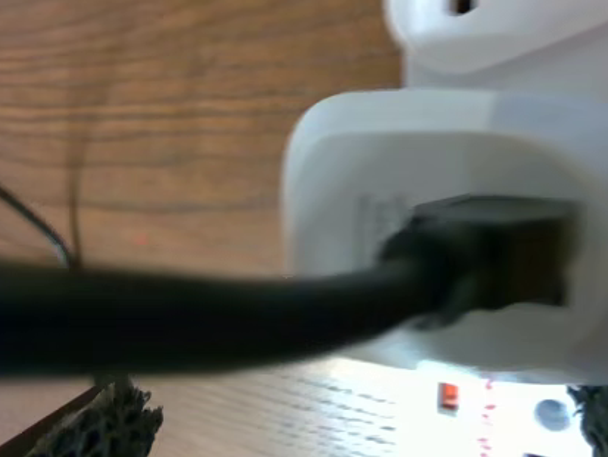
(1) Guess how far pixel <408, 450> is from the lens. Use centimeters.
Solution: 12.0
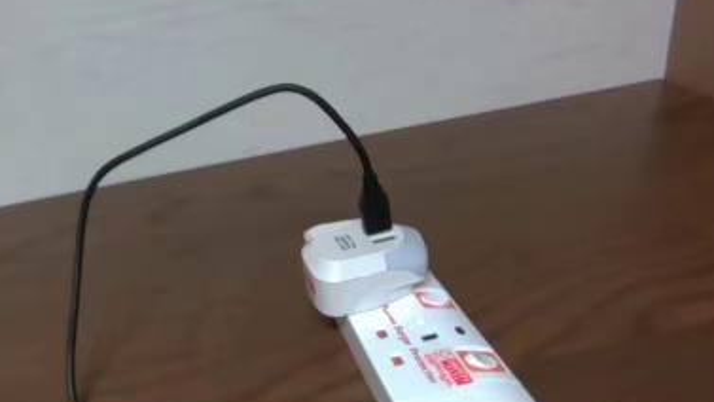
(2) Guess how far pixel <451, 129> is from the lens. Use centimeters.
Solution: 65.5
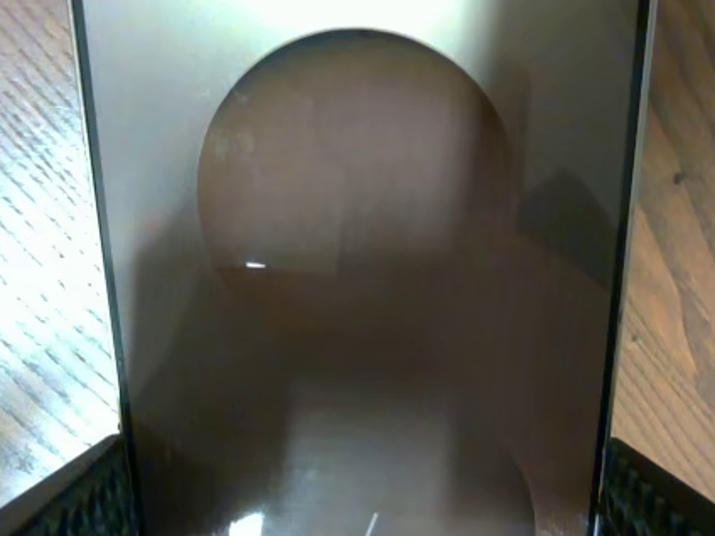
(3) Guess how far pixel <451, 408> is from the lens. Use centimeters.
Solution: 7.9
